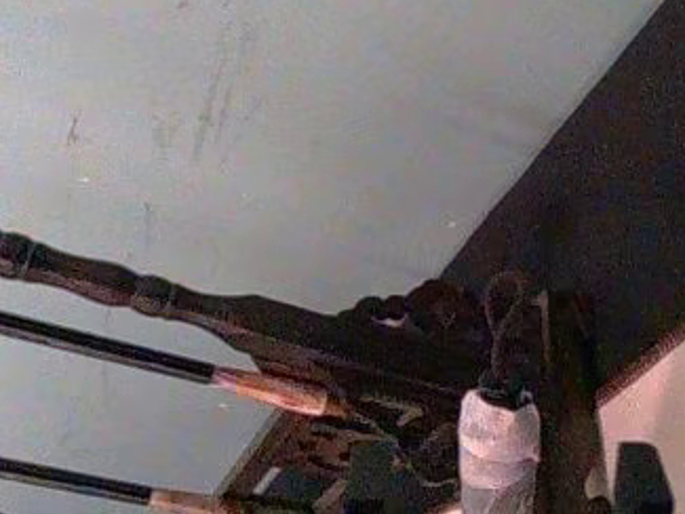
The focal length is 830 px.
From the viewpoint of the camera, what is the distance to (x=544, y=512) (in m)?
0.275

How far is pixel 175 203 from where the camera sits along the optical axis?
0.489 meters

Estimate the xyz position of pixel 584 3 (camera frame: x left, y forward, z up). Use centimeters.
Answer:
(-10.6, 35.0, 11.2)

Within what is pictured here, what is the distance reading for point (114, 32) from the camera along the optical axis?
0.393m

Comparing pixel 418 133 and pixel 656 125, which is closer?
pixel 656 125

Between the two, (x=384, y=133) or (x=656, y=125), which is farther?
(x=384, y=133)

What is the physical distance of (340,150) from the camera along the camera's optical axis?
17.42 inches

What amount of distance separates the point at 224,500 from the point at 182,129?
0.185 m

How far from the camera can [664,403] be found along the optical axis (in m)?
0.263

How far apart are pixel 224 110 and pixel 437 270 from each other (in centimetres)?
17.3

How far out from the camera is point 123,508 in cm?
89.6

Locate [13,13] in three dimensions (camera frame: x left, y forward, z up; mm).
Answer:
(145, 390, 110)

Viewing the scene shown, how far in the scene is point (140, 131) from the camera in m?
0.445

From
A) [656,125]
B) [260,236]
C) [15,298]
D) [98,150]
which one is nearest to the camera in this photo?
[656,125]

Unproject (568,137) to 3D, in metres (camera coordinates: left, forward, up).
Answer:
(-0.109, 0.390, 0.058)

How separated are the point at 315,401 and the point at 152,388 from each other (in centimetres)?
42.0

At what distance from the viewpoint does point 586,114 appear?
0.377 metres

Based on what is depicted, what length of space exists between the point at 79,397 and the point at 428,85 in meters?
0.432

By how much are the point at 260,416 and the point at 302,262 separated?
22.4 centimetres

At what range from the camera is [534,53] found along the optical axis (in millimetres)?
376

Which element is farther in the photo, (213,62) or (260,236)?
(260,236)

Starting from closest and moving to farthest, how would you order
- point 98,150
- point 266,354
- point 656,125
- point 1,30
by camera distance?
point 266,354
point 656,125
point 1,30
point 98,150

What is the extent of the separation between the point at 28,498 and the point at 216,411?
11.64 inches
